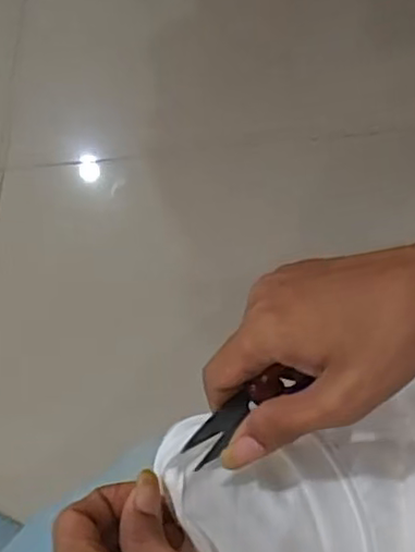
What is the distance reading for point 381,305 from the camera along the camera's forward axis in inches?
11.08

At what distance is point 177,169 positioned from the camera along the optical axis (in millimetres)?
760

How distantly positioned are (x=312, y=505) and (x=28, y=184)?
527 millimetres

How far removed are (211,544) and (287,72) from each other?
591 millimetres

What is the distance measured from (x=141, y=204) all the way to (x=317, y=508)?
492 mm

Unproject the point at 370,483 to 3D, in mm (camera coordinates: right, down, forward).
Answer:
(86, 109, 348)

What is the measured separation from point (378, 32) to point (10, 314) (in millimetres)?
536

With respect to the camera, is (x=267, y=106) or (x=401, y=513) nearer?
(x=401, y=513)

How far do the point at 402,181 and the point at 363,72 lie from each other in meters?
0.137

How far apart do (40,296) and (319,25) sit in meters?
0.463

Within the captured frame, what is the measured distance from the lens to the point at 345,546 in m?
0.339

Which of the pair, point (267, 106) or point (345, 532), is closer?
point (345, 532)

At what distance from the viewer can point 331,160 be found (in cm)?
75.1

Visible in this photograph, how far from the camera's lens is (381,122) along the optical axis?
74.7 centimetres

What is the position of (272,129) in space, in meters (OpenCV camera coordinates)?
(0.072, -0.158, 0.738)

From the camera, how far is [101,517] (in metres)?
0.310

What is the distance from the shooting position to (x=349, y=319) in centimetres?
28.1

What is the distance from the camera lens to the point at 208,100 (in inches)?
30.57

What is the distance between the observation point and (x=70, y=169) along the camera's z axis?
0.772 meters

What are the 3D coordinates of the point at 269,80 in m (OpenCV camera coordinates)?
(0.072, -0.222, 0.776)
